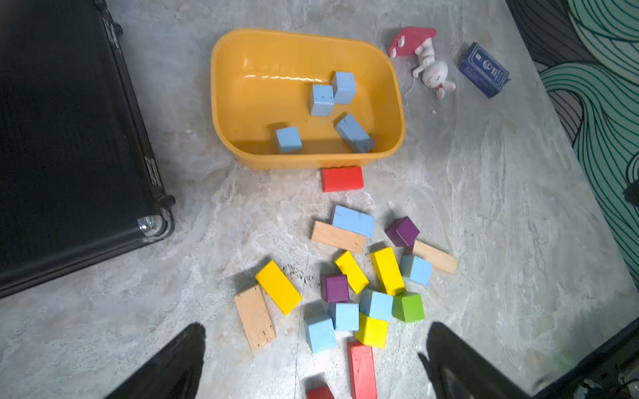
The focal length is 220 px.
[request] Right or left: which way to slide the gripper toward the blue brick at [351, 220]?
a. left
b. right
[reply] b.
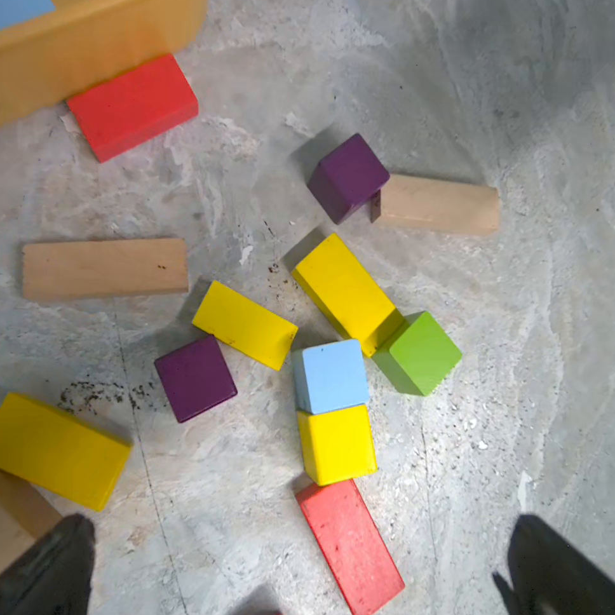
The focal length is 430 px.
[request] Right or left: which way to slide the gripper toward the dark purple cube at [347, 180]?
a. left
b. right
[reply] b.
